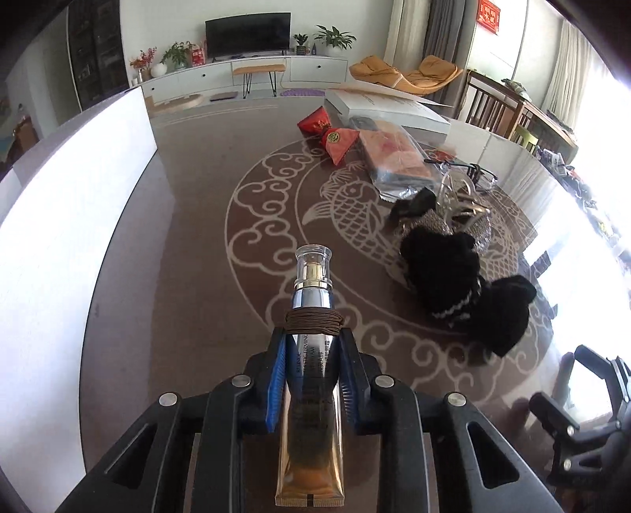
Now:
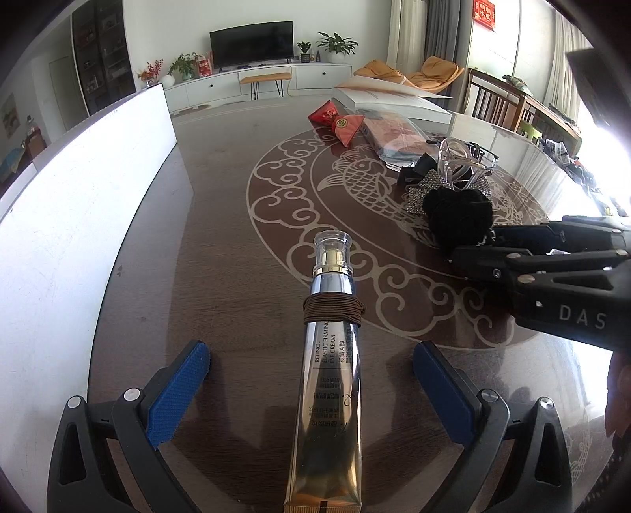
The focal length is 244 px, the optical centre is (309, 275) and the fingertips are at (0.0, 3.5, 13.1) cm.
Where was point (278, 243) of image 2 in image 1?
[257, 293]
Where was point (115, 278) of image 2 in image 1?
[93, 318]
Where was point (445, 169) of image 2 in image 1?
[445, 208]
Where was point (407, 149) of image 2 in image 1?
[403, 171]
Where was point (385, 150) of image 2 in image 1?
[379, 173]
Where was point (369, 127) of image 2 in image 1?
[363, 141]
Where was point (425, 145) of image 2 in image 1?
[423, 165]
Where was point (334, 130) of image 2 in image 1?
[325, 144]
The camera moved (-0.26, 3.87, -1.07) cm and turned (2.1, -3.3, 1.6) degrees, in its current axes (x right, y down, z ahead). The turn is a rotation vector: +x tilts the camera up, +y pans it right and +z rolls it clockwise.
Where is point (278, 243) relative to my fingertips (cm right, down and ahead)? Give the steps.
Same point in image 1: (257, 293)
Lens distortion: small
Corrected for the turn = (257, 293) rotated by (-2.1, 3.3, -1.6) degrees = (272, 303)
Parallax in y = 303 - 243 = 60 px
Pixels from centre = 303 - 275 = 28 px
Depth = (focal length * move down - pixels from centre * move ahead) / parallax = (244 * 3.87 - 28 * (-1.07)) / 60 = (944.28 - (-29.96)) / 60 = 974.24 / 60 = 16.2 cm
Right of the camera = (x - centre x) * depth / focal length = (278 - 309) * 16.2 / 244 = -2.1 cm
Down from the camera = (y - centre y) * depth / focal length = (243 - 275) * 16.2 / 244 = -2.1 cm
Offset = (right, down, depth) - fingertips = (-2.1, -2.1, 16.2) - (0.0, 3.5, 13.1) = (-2.1, -5.6, 3.1) cm
Between the fingers? no
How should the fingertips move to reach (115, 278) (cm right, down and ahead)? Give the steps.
Same point in image 1: (93, 318)
Lens distortion: too large to triangulate
Depth by eye ≈ 14.4 cm
Right of the camera ≈ -14.9 cm
Down from the camera ≈ 0.2 cm
Offset = (right, down, depth) - fingertips = (-14.9, 0.2, 14.4) - (0.0, 3.5, 13.1) = (-14.9, -3.3, 1.3) cm
Between the fingers? no
